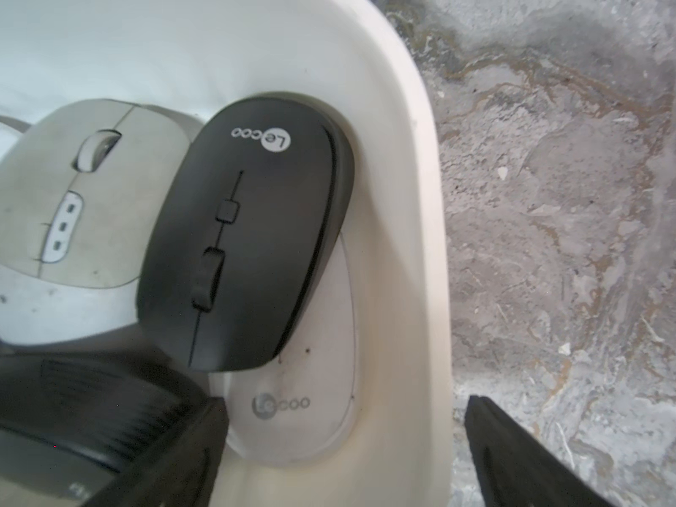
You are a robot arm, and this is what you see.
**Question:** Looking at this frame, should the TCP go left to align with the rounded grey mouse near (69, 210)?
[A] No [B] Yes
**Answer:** B

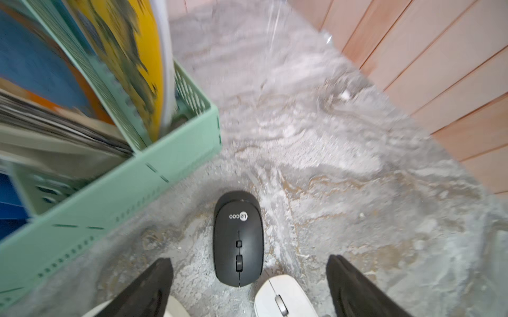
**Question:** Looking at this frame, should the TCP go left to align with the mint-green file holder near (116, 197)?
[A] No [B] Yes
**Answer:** B

